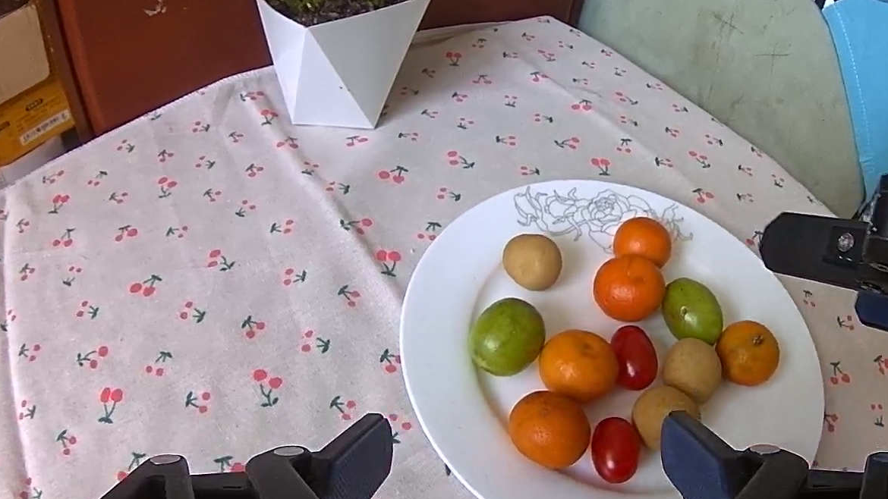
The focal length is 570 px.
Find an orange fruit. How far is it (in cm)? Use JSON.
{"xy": [549, 428], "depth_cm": 20.1}
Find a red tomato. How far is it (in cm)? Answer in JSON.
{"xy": [617, 442], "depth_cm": 21.3}
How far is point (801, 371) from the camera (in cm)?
25.8
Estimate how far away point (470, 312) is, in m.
0.254
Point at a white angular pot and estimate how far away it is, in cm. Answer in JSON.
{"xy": [335, 68], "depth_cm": 28.9}
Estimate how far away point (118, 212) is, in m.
0.261
